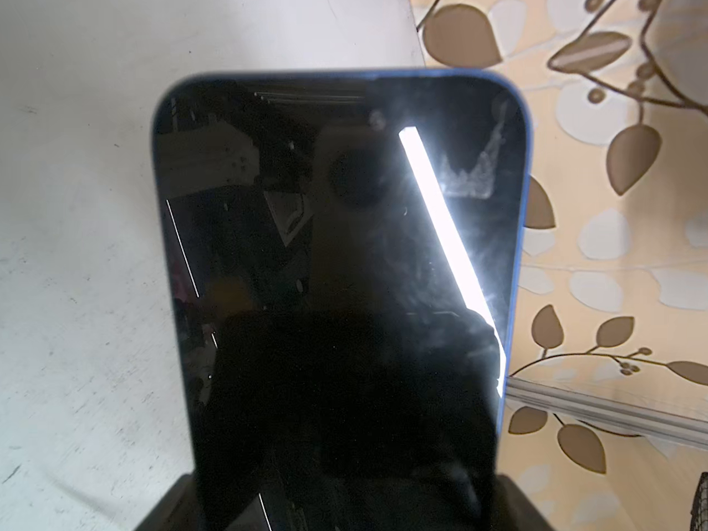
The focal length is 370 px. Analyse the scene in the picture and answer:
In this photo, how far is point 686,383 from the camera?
605mm

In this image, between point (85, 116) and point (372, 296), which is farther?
point (85, 116)

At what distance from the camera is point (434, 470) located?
8.9cm

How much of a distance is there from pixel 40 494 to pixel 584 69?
583 mm

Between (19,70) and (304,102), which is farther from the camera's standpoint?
(19,70)

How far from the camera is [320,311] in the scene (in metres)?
0.082

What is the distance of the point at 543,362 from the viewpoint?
0.742 metres

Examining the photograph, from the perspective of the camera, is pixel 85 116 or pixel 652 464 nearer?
pixel 85 116

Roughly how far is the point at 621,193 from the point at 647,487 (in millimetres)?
478

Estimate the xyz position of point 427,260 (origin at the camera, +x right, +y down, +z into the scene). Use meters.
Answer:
(0.016, -0.001, 0.079)

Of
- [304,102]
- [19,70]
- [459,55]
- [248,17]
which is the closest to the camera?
[304,102]

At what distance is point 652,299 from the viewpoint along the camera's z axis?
55.2 cm

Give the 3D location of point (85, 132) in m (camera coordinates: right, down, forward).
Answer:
(-0.145, -0.067, 0.200)

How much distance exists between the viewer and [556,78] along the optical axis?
0.451 meters

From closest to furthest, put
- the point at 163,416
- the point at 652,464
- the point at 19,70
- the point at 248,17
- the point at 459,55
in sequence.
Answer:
1. the point at 19,70
2. the point at 163,416
3. the point at 248,17
4. the point at 459,55
5. the point at 652,464

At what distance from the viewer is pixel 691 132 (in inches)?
16.42

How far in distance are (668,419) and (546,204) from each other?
44.9 centimetres

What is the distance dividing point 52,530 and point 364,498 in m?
0.207

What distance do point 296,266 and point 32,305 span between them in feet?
0.598

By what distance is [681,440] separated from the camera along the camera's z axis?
64.4 cm

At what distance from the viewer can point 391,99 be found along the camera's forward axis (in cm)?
7.4

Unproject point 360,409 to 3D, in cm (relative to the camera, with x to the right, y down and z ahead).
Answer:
(0.1, 3.2, 8.6)

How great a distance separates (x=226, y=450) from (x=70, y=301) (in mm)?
163
